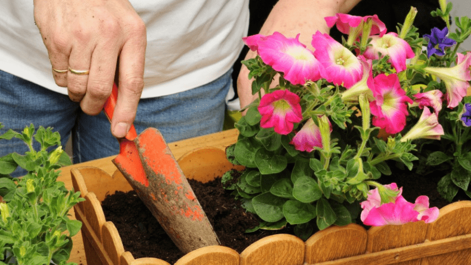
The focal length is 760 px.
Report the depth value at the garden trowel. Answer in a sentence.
The garden trowel appears at a camera distance of 69.3 cm.

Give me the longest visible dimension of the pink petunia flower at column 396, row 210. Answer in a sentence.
The estimated length of the pink petunia flower at column 396, row 210 is 6.3 cm.

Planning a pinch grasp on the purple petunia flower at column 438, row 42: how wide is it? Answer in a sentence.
Width-wise, the purple petunia flower at column 438, row 42 comes in at 3.4 cm.

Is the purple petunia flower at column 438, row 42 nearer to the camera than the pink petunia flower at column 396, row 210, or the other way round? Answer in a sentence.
Between the pink petunia flower at column 396, row 210 and the purple petunia flower at column 438, row 42, the one more in the foreground is the pink petunia flower.

